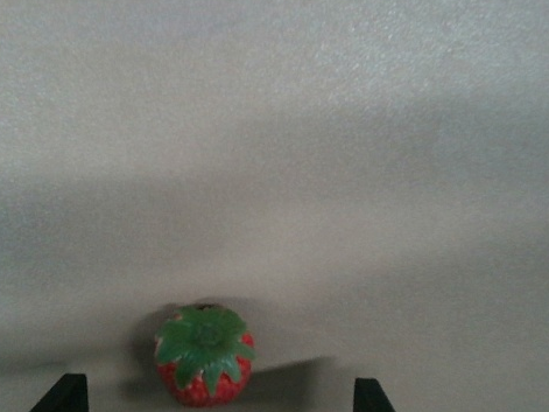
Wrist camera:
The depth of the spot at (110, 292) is 14.8 centimeters.
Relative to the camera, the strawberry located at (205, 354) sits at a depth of 13.5 centimeters.
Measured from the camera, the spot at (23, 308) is 14.5 centimeters away.
